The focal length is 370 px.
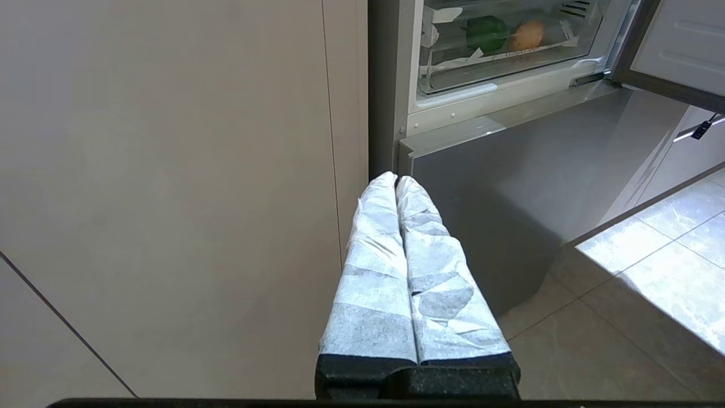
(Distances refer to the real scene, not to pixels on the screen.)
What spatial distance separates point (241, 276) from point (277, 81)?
1.157 feet

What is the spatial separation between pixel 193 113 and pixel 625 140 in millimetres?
1168

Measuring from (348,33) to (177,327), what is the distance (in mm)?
568

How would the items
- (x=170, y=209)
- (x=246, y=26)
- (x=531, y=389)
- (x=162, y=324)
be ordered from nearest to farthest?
(x=246, y=26), (x=170, y=209), (x=162, y=324), (x=531, y=389)

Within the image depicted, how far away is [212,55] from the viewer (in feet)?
1.471

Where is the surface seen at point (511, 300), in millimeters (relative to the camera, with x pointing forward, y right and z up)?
(1171, 486, -308)

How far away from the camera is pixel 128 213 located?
1.667ft

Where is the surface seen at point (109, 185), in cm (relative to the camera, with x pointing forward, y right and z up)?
(47.6, -31.3, 2.0)

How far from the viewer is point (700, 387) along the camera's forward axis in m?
1.041

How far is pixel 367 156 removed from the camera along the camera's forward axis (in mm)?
657

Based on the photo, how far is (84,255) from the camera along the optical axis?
1.681 feet

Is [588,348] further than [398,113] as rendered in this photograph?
Yes

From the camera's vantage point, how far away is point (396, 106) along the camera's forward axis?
600mm

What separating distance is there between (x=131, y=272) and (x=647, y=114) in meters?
1.311

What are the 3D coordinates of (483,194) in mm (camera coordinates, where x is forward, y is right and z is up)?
(734, 247, 16)

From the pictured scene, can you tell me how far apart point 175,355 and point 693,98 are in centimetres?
107.2

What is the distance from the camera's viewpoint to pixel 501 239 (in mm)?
886

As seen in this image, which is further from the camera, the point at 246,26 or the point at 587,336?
the point at 587,336

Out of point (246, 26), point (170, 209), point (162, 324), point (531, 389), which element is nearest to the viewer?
point (246, 26)

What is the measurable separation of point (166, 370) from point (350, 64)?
2.155 ft

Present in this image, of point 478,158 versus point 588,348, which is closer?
point 478,158

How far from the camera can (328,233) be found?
0.713 m

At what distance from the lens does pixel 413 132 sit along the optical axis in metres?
0.645
